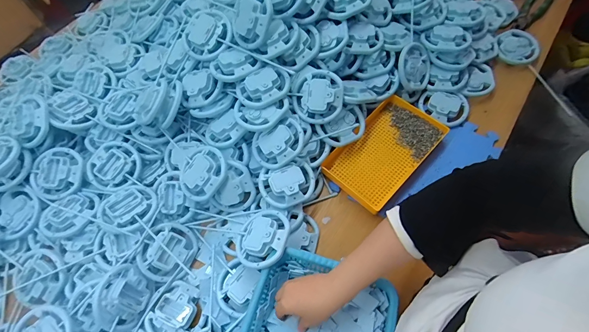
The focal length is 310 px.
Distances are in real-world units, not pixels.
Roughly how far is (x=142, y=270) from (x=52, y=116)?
0.361 metres

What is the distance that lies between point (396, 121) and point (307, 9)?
0.970ft

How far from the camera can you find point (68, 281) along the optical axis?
550mm

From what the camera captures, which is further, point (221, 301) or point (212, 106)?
point (212, 106)

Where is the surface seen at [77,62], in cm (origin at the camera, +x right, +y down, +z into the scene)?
(-54.9, -26.1, 77.7)

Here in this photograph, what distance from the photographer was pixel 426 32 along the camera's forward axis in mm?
663

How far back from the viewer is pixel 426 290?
1.359 feet

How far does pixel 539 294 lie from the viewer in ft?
0.685

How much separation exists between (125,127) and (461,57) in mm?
717

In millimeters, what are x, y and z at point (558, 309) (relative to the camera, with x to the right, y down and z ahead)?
(168, 91, 195)

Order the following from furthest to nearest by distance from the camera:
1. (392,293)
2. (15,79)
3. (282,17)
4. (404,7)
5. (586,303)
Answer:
(15,79) > (404,7) > (282,17) > (392,293) > (586,303)

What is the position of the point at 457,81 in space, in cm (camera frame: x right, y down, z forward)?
(36.4, -18.8, 68.5)

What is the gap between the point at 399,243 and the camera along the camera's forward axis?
0.393m

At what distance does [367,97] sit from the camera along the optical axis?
2.027 ft

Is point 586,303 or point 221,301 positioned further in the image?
point 221,301

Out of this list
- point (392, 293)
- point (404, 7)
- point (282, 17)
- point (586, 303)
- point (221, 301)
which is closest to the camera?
point (586, 303)

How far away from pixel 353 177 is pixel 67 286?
56.9cm

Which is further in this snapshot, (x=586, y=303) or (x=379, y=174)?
(x=379, y=174)

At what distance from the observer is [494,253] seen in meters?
0.394

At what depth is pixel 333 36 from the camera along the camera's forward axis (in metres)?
0.611

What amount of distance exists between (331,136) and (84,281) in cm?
53.0

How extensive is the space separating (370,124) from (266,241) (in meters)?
0.355

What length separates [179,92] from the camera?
613 millimetres
